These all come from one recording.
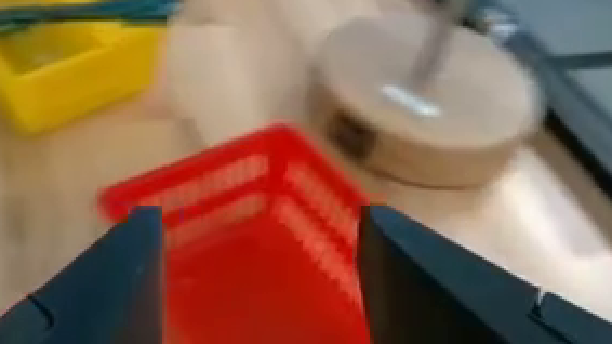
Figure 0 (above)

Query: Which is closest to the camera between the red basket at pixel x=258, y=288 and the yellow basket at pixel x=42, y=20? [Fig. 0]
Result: the red basket
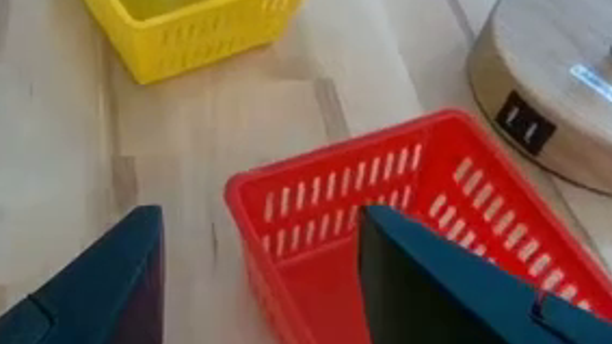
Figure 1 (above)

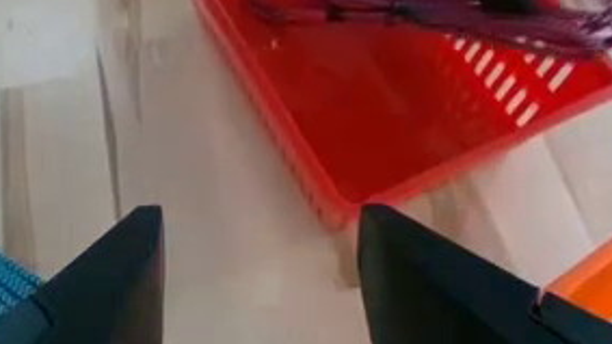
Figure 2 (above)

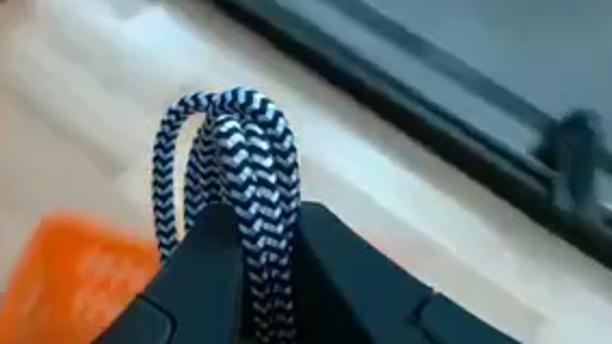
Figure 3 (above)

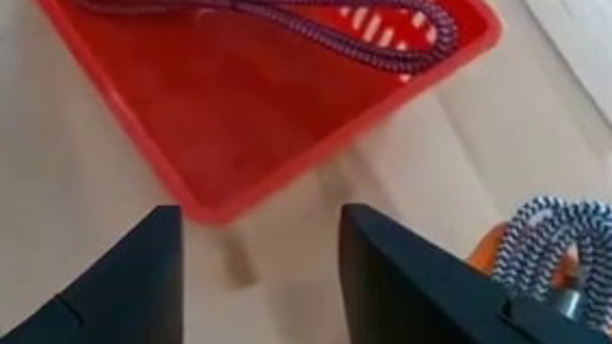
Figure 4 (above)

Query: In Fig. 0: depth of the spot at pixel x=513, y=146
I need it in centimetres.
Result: 43.1 centimeters
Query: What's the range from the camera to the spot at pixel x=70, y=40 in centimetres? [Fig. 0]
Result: 46.9 centimeters
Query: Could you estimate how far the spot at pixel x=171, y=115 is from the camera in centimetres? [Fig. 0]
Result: 43.7 centimeters
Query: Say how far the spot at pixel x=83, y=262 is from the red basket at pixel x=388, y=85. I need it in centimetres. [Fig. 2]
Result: 23.2 centimeters
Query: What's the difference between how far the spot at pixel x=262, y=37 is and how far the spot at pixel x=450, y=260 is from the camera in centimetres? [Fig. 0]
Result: 42.2 centimeters
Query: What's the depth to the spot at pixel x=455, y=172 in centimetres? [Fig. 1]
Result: 30.9 centimeters
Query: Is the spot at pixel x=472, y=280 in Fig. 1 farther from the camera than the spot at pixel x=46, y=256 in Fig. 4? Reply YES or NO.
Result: NO
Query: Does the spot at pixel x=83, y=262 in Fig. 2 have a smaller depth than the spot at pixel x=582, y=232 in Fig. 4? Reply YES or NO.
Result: YES
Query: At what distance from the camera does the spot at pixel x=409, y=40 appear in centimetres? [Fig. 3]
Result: 184.4 centimeters
